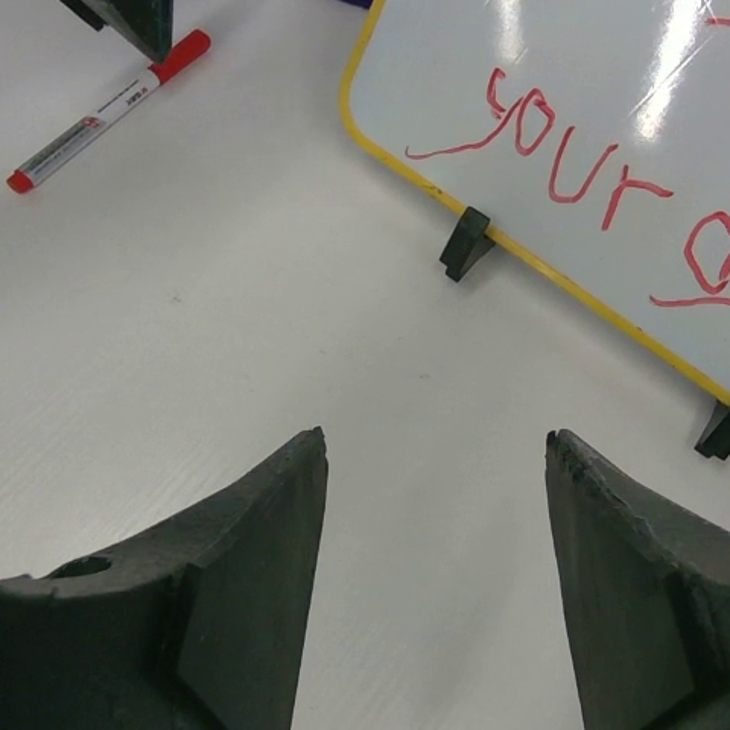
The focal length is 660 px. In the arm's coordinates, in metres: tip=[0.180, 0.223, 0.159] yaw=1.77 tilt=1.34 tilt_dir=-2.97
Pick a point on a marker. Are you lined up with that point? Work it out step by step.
Marker: pixel (105, 114)
Spot straight below the gripper: (395, 557)
Error right in the image ≈ -0.169 m
Error up in the image ≈ 0.233 m
Image right, in the arm's axes = (cos(yaw), sin(yaw)) = (cos(1.77), sin(1.77)) = (-0.198, 0.980)
Image up, in the arm's axes = (-sin(yaw), cos(yaw)) = (-0.980, -0.198)
Move = error right × image right + error up × image up = -0.169 × (-0.198, 0.980) + 0.233 × (-0.980, -0.198) = (-0.195, -0.212) m
Target = tip + move = (0.180, 0.223) + (-0.195, -0.212) = (-0.015, 0.011) m
Distance to move = √((-0.195)² + (-0.212)²) = 0.288 m
Lined up (within 0.02 m)? 0.288 ≥ 0.02, so no
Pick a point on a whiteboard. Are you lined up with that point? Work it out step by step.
Whiteboard: pixel (563, 63)
Spot straight below the gripper: (395, 557)
Error right in the image ≈ 0.062 m
Error up in the image ≈ 0.199 m
Image right, in the arm's axes = (cos(yaw), sin(yaw)) = (cos(1.77), sin(1.77)) = (-0.198, 0.980)
Image up, in the arm's axes = (-sin(yaw), cos(yaw)) = (-0.980, -0.198)
Move = error right × image right + error up × image up = 0.062 × (-0.198, 0.980) + 0.199 × (-0.980, -0.198) = (-0.207, 0.021) m
Target = tip + move = (0.180, 0.223) + (-0.207, 0.021) = (-0.027, 0.244) m
Distance to move = √((-0.207)² + 0.021²) = 0.208 m
Lined up (within 0.02 m)? 0.208 ≥ 0.02, so no
